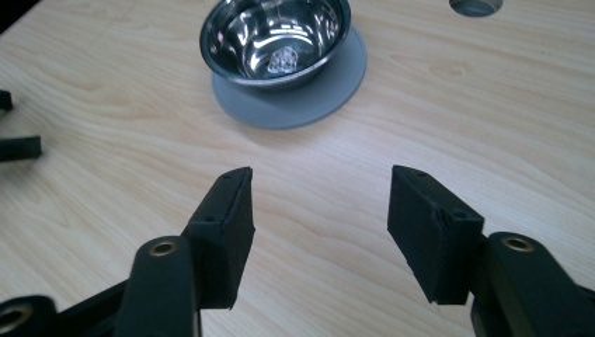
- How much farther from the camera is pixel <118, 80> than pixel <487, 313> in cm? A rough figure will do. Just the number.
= 28
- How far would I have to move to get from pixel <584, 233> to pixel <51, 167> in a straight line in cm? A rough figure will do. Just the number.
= 46
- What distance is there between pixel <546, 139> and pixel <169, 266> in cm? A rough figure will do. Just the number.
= 29
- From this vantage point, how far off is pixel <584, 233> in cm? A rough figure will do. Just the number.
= 21
